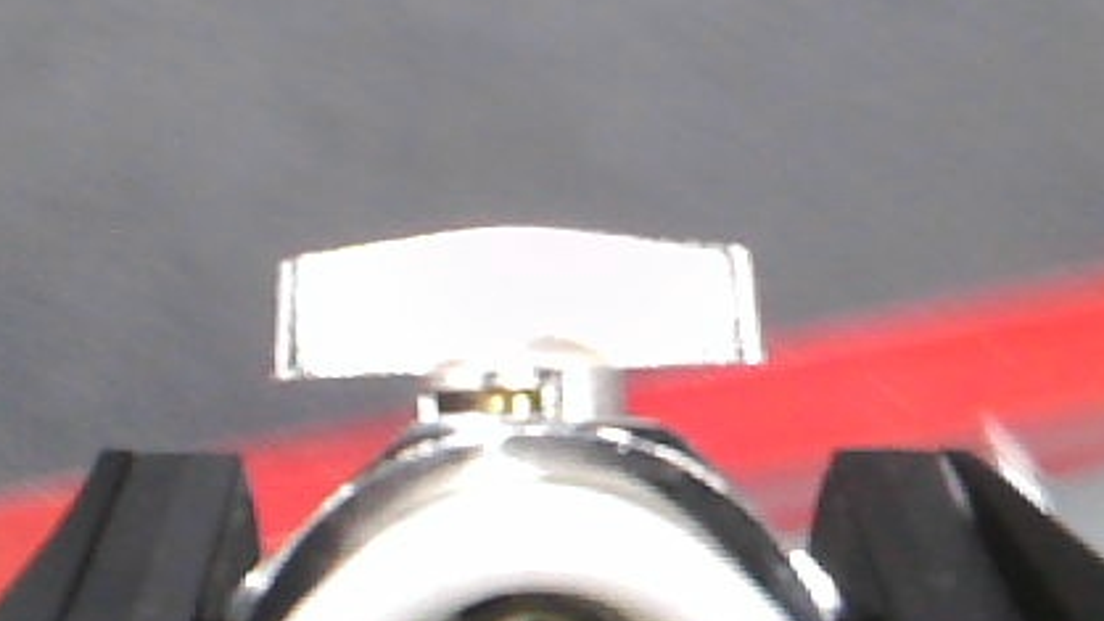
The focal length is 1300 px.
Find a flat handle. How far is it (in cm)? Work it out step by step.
Position in the image: (516, 299)
Opposite edges: (513, 229), (518, 356)
Apparent span = √((518 - 513)² + (356 - 229)²) = 127 px
True span ≈ 1.2 cm
Distance = focal length × true span / apparent span = 1300 × 1.2 / 127 = 12.3 cm
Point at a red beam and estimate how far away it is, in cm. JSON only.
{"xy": [1063, 339], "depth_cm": 34.9}
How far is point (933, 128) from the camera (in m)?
0.425
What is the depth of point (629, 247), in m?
0.125
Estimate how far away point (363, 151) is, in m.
0.415
